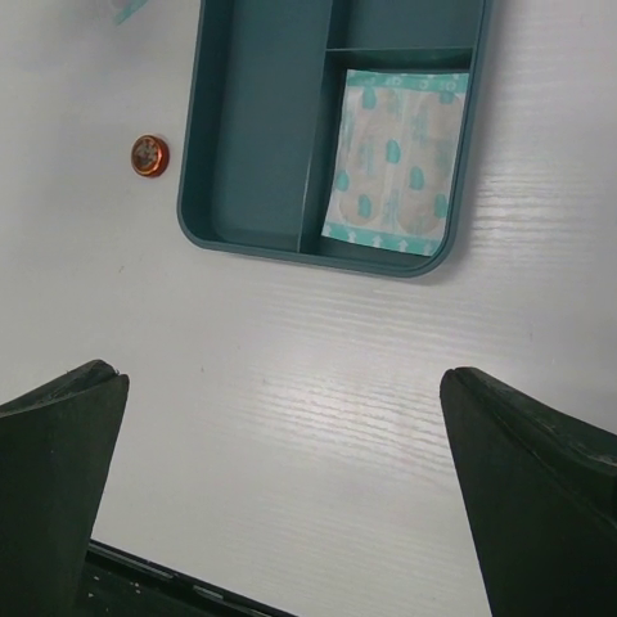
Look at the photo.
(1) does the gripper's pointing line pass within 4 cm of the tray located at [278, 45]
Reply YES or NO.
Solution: YES
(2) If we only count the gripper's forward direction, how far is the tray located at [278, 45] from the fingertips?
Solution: 0.235 m
